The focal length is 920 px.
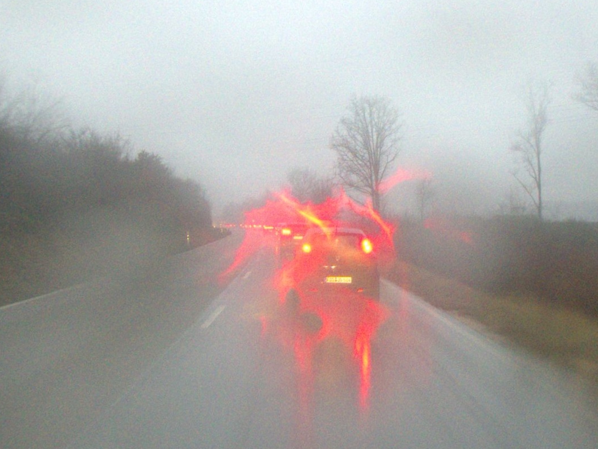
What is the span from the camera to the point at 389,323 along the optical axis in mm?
16747

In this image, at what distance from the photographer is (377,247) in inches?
661

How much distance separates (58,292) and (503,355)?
479 inches

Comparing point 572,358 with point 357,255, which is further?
point 357,255

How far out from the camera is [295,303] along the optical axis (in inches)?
657

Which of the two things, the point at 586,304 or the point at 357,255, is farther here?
the point at 586,304

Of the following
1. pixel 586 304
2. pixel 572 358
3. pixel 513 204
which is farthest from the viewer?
pixel 513 204

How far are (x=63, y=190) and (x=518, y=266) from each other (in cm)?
2200

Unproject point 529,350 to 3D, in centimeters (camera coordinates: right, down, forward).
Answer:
(293, 152, 1160)

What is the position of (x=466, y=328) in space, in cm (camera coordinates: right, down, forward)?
(262, 155, 1433)

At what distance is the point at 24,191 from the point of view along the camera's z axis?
116 ft

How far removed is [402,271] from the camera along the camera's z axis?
54.9 feet

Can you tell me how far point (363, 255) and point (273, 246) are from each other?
2672 cm

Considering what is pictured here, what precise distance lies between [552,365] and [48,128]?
3386 centimetres

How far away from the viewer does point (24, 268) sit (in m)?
27.1

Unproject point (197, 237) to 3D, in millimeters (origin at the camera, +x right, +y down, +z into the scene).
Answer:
(-6281, 755, 57265)

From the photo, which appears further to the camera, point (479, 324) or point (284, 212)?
point (284, 212)

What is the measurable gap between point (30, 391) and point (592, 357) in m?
6.21

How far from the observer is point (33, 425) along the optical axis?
7.02 m

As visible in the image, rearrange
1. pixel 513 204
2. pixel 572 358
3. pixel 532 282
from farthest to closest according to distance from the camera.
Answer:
pixel 513 204 > pixel 532 282 > pixel 572 358

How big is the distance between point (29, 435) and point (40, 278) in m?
17.9

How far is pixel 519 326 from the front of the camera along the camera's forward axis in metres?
14.0

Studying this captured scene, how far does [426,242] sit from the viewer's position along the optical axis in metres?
47.4
